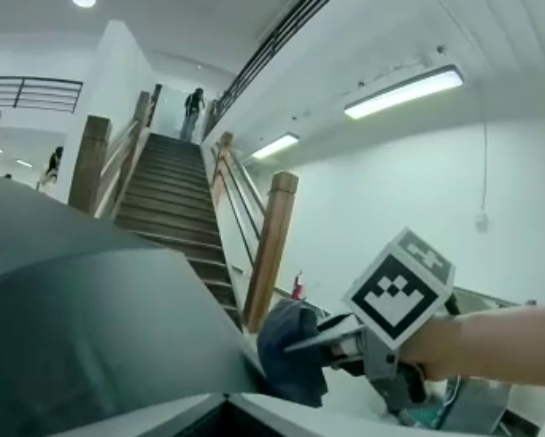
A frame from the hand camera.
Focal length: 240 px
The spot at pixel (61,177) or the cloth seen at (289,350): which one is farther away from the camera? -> In terms of distance to the camera, between the spot at pixel (61,177) and the cloth seen at (289,350) the larger belongs to the spot at pixel (61,177).
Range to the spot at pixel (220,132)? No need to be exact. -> The picture puts the spot at pixel (220,132) at a depth of 4.2 meters.
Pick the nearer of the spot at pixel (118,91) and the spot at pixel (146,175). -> Of the spot at pixel (118,91) and the spot at pixel (146,175), the shallower in depth is the spot at pixel (118,91).
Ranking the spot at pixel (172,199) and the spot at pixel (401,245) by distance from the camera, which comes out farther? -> Between the spot at pixel (172,199) and the spot at pixel (401,245), the one lying at greater depth is the spot at pixel (172,199).
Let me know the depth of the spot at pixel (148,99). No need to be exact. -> From the viewpoint of this photo, the spot at pixel (148,99) is 3.3 meters away.
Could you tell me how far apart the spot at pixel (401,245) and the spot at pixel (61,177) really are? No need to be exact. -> Between the spot at pixel (401,245) and the spot at pixel (61,177), the distance is 1.7 meters.
